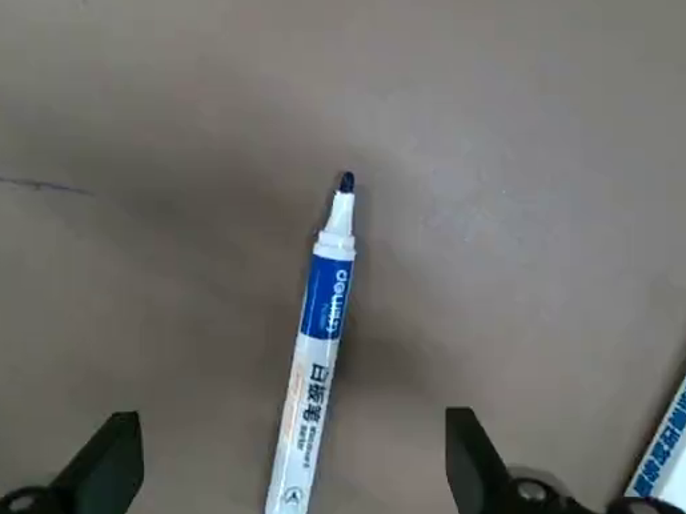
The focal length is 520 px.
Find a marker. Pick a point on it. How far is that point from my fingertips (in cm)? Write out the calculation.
Where the fingertips would meet: at (298, 413), depth ≈ 15.6 cm
Marker: at (313, 396), depth ≈ 18.2 cm
Forward = object depth - fingertip depth = 18.2 - 15.6 = 2.6 cm
Right of the fingertips ≈ 0.4 cm
Down from the fingertips ≈ 0.3 cm
Total distance = sqrt(forward^2 + right^2 + down^2) = sqrt(2.6^2 + 0.4^2 + 0.3^2) = 2.6 cm
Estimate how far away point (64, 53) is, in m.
0.187
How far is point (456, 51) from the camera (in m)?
0.182
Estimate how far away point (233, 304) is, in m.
0.192
